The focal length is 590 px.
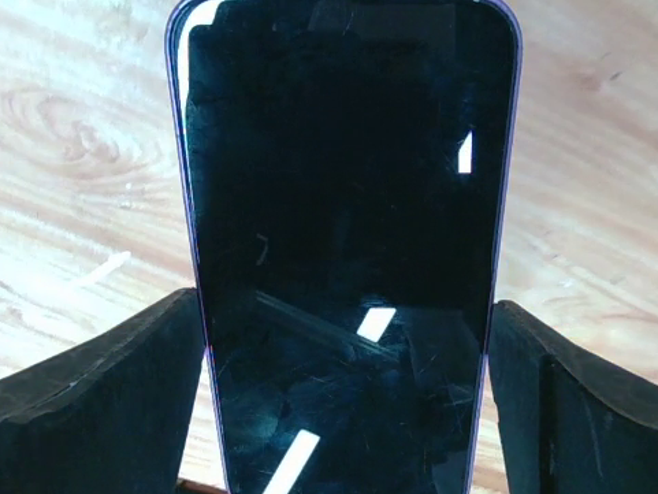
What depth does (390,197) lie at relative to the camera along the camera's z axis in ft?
0.40

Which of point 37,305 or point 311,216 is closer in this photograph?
point 311,216

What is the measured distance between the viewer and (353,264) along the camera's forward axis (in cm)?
13.0

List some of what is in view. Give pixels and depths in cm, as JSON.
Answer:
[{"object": "phone", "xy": [344, 238], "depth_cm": 12.7}]

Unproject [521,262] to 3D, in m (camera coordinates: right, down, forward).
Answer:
(0.079, 0.006, 0.235)

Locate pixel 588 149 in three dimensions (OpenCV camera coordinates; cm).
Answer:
(9.6, -3.6, 20.9)

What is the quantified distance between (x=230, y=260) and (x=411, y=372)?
0.170 feet

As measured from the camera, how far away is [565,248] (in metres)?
0.23

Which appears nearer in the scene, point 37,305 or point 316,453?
point 316,453

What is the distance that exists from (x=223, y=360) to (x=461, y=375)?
0.06 meters

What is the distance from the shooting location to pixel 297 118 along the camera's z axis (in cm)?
11.6

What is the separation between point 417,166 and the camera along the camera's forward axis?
11.8 cm

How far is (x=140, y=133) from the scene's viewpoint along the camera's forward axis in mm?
213

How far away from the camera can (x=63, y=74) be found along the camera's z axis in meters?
0.20

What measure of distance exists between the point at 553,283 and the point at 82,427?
7.85 inches

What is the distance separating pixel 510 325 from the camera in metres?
0.12

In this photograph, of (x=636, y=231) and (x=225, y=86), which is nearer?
(x=225, y=86)

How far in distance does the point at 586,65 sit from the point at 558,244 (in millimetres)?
71
